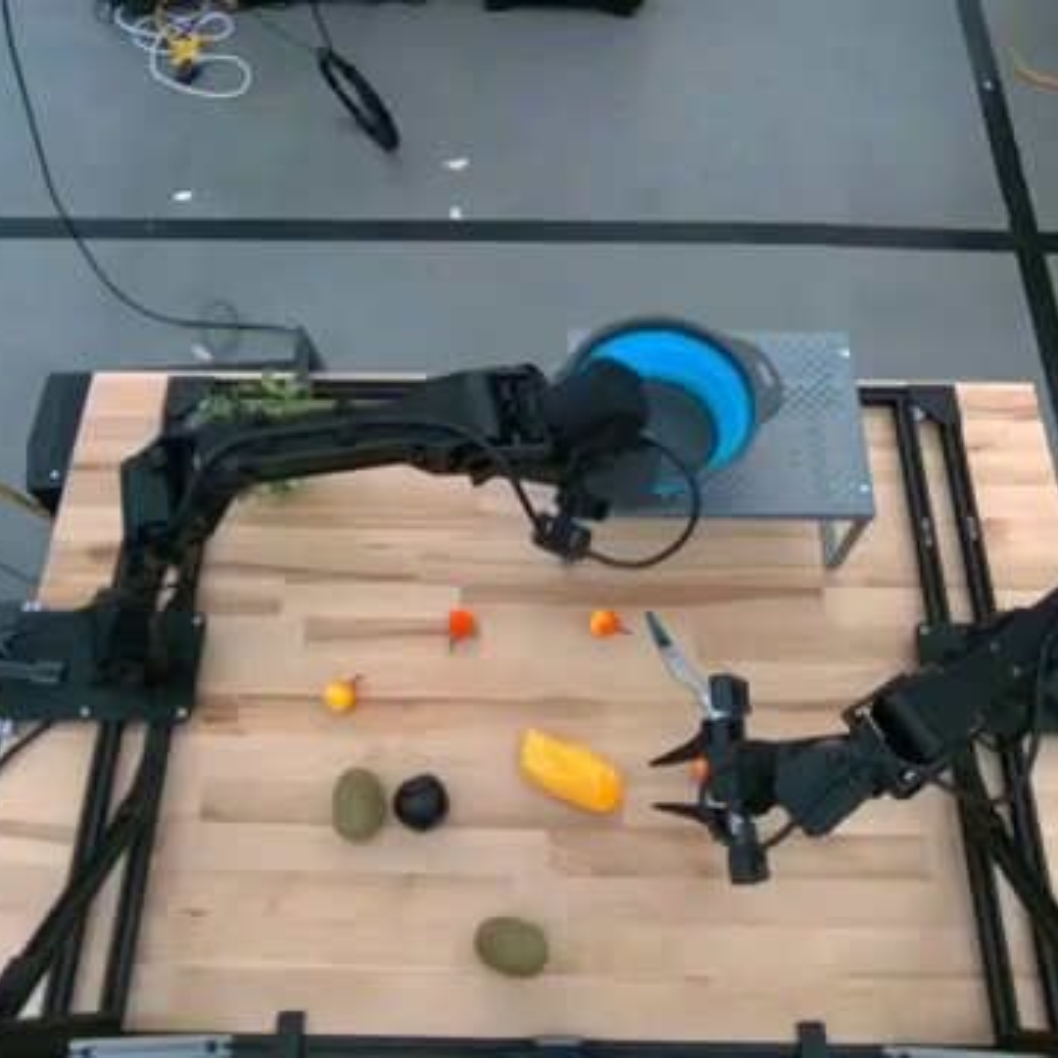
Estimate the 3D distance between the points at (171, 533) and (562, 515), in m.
0.341
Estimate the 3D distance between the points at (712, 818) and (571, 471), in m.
0.328
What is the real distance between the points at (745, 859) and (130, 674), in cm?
61.5
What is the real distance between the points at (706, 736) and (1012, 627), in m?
0.273
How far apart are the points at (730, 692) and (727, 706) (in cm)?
1.4
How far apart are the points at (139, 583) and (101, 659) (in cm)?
14.5
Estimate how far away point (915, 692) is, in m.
0.746
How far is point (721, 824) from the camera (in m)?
0.825
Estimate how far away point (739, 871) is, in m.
0.792
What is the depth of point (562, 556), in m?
0.861
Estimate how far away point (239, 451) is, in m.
0.683
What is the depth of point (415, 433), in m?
0.702
